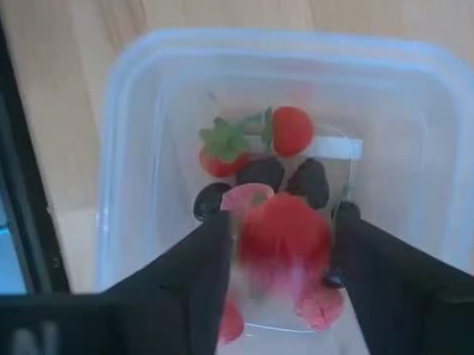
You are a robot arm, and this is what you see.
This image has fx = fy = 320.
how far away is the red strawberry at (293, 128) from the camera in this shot 16 cm
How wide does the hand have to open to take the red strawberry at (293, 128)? 2 cm
